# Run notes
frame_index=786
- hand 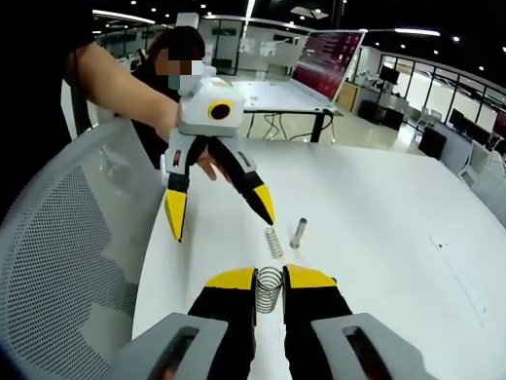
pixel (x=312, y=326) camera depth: 0.06 m
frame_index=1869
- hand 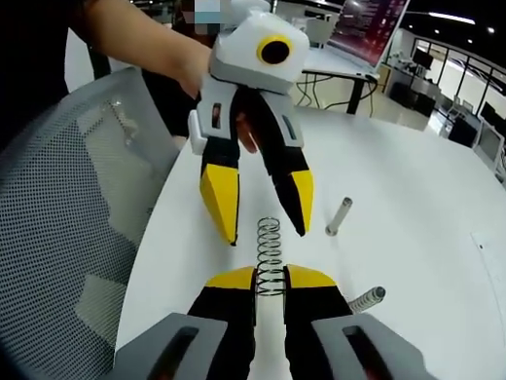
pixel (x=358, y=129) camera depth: 0.48 m
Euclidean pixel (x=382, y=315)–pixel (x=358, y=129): 0.46 m
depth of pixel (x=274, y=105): 0.17 m
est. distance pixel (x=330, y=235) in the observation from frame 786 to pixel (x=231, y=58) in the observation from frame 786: 5.92 m
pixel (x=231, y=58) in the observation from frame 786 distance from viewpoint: 4.89 m
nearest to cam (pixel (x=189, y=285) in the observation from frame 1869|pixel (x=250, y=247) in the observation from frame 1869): Pixel (x=189, y=285) in the observation from frame 1869
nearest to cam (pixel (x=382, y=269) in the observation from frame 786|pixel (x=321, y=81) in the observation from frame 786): Pixel (x=382, y=269) in the observation from frame 786
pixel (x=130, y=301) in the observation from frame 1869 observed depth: 0.16 m
